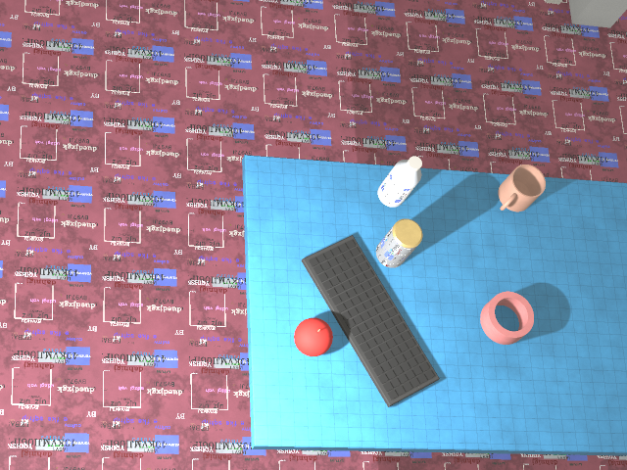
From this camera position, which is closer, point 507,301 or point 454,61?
point 507,301

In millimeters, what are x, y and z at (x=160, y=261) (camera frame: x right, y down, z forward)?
(-411, 72, 3760)

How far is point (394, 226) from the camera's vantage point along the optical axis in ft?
9.56

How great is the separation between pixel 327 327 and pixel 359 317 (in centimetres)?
10.6

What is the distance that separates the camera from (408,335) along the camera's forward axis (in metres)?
2.94

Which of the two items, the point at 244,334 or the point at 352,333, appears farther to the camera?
the point at 244,334

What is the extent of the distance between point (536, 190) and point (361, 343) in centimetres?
56.4

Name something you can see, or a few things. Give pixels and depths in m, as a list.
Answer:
- bottle (400, 181): 2.965 m

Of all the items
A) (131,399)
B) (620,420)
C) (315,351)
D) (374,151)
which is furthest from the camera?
(374,151)

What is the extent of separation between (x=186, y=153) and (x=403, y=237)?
1160 millimetres

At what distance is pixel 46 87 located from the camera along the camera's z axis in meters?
3.87

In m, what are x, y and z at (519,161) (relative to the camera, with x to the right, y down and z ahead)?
(0.616, -0.221, 4.191)

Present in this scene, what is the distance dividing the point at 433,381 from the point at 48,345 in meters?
1.15

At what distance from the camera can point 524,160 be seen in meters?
4.20

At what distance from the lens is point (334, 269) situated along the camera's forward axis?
295.4 centimetres

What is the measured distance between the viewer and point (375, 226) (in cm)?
303.9

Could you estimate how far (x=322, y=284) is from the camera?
115.59 inches

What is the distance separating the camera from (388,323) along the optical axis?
2.94 m
